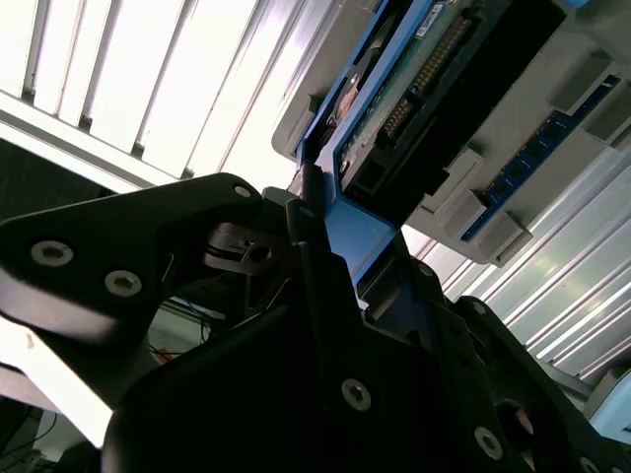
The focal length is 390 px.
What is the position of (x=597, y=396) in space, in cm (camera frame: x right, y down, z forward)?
(28.1, 16.1, 38.3)

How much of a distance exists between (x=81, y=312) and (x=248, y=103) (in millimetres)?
232

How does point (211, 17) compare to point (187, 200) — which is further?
point (211, 17)

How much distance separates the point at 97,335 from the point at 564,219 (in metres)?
0.342

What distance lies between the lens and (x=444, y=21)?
10.8 centimetres

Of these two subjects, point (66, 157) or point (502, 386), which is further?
point (66, 157)

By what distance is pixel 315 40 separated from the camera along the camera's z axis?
24.8 centimetres

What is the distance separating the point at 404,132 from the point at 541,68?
0.626ft

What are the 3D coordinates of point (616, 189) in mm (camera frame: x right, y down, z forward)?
(232, -34, 296)

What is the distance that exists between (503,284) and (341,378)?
0.324 metres

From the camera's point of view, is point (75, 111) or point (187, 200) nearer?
point (187, 200)

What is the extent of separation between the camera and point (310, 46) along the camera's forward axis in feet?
0.821

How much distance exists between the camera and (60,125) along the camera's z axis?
0.280 meters

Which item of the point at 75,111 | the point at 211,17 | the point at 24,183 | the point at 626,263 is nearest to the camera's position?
the point at 211,17

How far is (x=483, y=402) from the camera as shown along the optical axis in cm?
7.6

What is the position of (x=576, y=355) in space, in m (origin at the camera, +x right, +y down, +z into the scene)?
(0.265, 0.122, 0.391)

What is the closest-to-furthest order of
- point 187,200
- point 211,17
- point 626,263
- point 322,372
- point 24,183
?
point 322,372
point 187,200
point 211,17
point 626,263
point 24,183

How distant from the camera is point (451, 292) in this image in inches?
13.80

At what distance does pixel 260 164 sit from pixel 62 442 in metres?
1.997

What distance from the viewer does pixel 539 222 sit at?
0.312 meters

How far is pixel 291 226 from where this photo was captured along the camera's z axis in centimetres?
10.7

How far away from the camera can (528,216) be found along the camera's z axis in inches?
11.86

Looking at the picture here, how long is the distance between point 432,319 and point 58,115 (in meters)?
0.300
